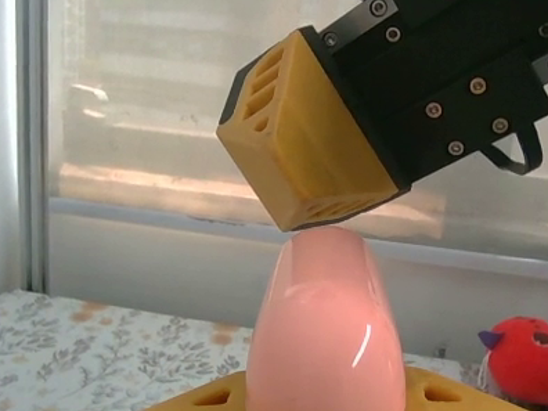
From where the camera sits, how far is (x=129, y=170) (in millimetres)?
858

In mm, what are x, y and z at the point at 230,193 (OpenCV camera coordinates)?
(-65, -19, 841)

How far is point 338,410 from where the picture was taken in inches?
2.55

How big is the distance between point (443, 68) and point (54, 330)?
0.686 m

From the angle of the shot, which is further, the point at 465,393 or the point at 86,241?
the point at 86,241

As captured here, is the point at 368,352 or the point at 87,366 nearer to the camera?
the point at 368,352

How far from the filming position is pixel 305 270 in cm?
8.0

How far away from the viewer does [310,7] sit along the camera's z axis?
29.63 inches

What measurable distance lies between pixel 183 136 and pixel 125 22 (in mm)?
181

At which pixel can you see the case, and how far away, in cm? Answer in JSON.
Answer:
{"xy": [325, 379], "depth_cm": 6.5}

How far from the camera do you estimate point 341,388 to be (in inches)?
2.57

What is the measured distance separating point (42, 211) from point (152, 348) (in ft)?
0.996

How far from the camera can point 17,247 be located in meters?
0.862

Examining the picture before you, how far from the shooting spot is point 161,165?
2.782ft

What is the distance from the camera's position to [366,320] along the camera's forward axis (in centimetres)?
6.9

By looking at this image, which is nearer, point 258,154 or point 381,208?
point 258,154

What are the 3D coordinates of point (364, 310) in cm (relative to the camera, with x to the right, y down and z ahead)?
(1.2, 1.4, 7.0)

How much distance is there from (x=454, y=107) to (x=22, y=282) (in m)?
0.847
